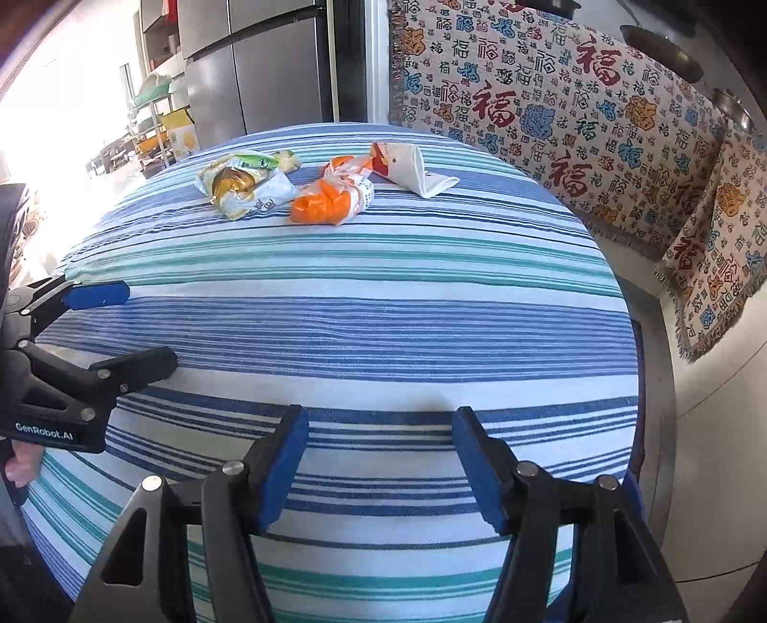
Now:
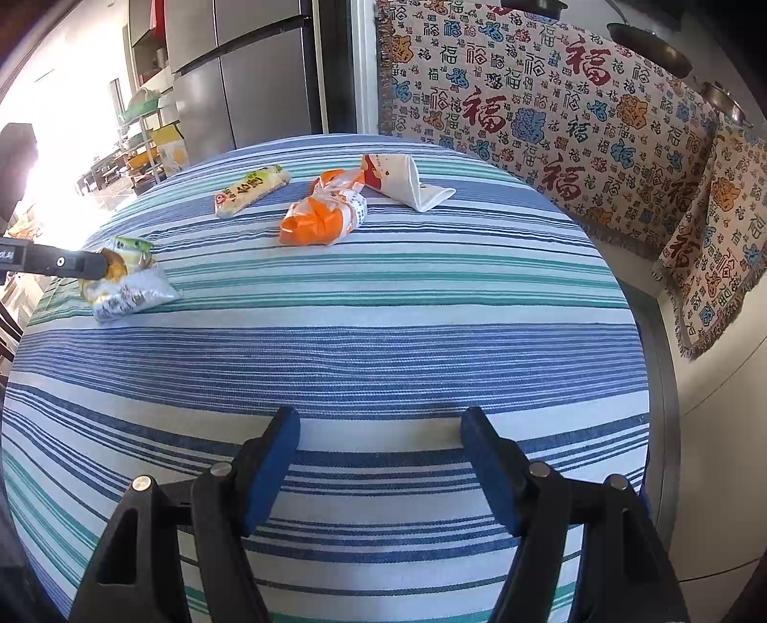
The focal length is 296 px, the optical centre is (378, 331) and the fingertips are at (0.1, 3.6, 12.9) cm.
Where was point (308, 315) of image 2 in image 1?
[315, 286]
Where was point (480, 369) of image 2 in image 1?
[473, 341]
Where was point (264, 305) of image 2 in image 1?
[274, 277]
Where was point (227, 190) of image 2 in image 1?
[239, 172]
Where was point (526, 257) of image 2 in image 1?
[524, 243]
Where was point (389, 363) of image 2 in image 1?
[389, 331]
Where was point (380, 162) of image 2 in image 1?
[388, 150]
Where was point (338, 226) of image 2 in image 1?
[346, 207]
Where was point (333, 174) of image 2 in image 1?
[343, 159]
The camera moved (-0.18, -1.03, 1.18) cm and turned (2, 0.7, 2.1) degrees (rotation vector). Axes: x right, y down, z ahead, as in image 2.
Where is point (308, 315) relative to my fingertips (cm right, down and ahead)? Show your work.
Match in image 1: (315, 286)
Lens distortion: small
Corrected for the turn = (315, 286) rotated by (-2, -0.7, -2.1) degrees = (310, 299)
Shift in y = 299 − 315 = -16 px
Pixels from centre = 299 − 331 = -32 px
Depth = (focal length × move down − pixels from centre × move ahead) ÷ shift = (296 × (-1.03) − (-32) × 1.18) ÷ (-16) = (-304.88 − (-37.76)) ÷ (-16) = -267.12 ÷ (-16) = 16.7 cm
Right of the camera = (x − centre x) × depth ÷ focal length = (308 − 378) × 16.7 ÷ 296 = -3.9 cm
Down from the camera = (y − centre y) × depth ÷ focal length = (315 − 331) × 16.7 ÷ 296 = -0.9 cm
From the fingertips = (right, down, depth) − fingertips = (-3.9, -0.9, 16.7) − (0.1, 3.6, 12.9) = (-4.0, -4.5, 3.8) cm
Between the fingers? no
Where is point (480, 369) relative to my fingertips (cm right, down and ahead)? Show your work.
Match in image 1: (473, 341)
Lens distortion: too large to triangulate
Depth by eye ≈ 13.8 cm
Right of the camera ≈ 5.0 cm
Down from the camera ≈ 1.8 cm
From the fingertips = (right, down, depth) − fingertips = (5.0, 1.8, 13.8) − (0.1, 3.6, 12.9) = (4.9, -1.8, 0.9) cm
Between the fingers? maybe
